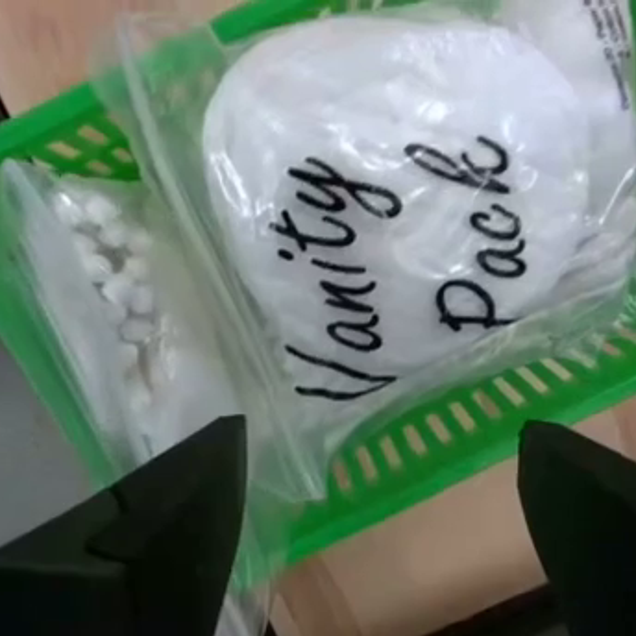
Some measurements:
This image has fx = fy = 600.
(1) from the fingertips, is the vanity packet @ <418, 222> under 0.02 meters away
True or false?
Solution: false
